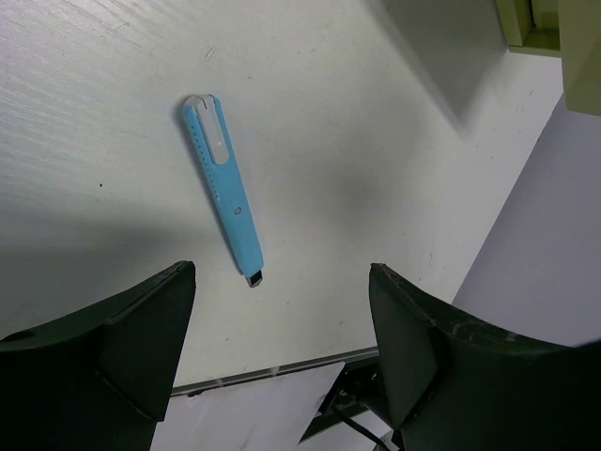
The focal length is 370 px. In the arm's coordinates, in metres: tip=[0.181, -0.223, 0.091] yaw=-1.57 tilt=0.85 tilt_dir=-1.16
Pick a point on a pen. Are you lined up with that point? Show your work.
Pen: pixel (223, 193)
Where the gripper would land if it went straight down: (179, 205)
Offset right in the picture: about 0.021 m
Offset up in the picture: about 0.003 m
Picture right, in the arm's axes = (cos(yaw), sin(yaw)) = (cos(-1.57), sin(-1.57)) = (0.001, -1.000)
Picture up, in the arm's axes = (-sin(yaw), cos(yaw)) = (1.000, 0.001)
Move = offset right * picture right + offset up * picture up = 0.021 * (0.001, -1.000) + 0.003 * (1.000, 0.001) = (0.003, -0.021) m
New position = tip + move = (0.181, -0.223) + (0.003, -0.021) = (0.184, -0.244) m
Distance to move = sqrt(0.003^2 + (-0.021)^2) = 0.021 m
Lined up (within 0.02 m)? 0.021 >= 0.02, so no
